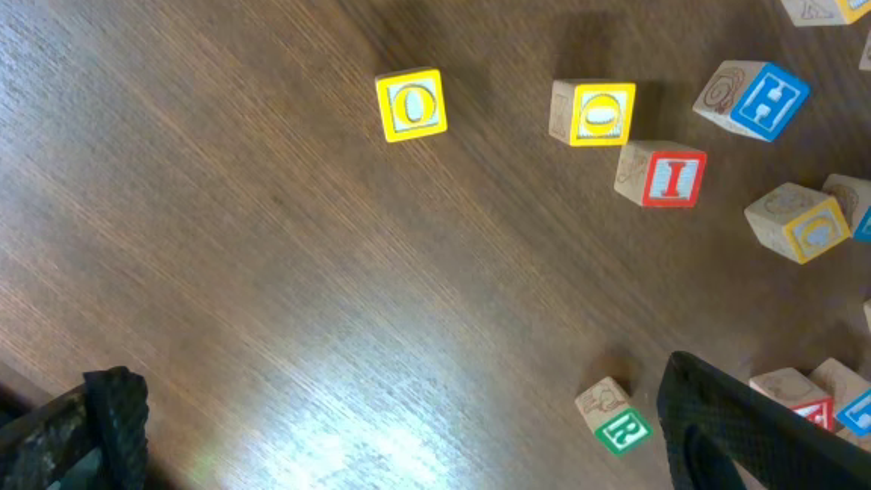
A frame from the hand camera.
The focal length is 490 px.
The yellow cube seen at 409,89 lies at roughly 23.2 centimeters from the camera.
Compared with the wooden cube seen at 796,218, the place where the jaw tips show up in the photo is lower.
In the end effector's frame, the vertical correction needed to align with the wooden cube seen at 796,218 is 4.4 centimeters down.
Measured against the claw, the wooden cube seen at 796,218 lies right.
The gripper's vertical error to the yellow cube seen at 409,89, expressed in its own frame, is 2.5 centimeters up.
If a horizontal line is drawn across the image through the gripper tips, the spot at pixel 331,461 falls below it.
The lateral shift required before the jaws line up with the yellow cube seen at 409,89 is 1.1 centimeters to the right.
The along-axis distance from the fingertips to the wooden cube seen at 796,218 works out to 16.9 centimeters.
